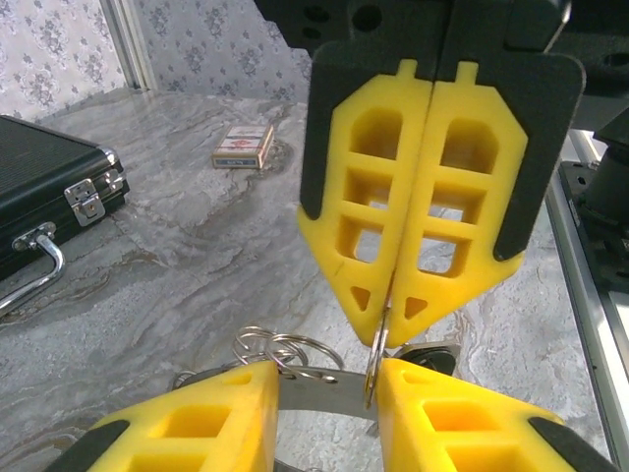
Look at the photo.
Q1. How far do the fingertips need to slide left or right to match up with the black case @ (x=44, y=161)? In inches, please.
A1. My estimate is 10.1in left.

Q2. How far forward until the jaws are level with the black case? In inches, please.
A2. About 10.8in, forward only.

